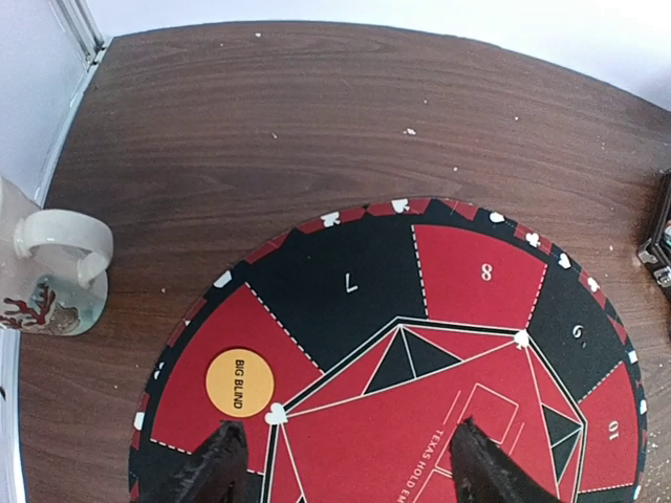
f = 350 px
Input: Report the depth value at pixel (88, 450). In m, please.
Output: 0.200 metres
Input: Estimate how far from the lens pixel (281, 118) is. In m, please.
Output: 0.304 metres
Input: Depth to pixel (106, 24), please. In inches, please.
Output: 12.4 inches
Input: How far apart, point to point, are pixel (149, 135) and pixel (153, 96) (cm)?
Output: 5.4 centimetres
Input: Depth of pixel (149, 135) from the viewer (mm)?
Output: 286 millimetres
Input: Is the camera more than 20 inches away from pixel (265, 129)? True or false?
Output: false
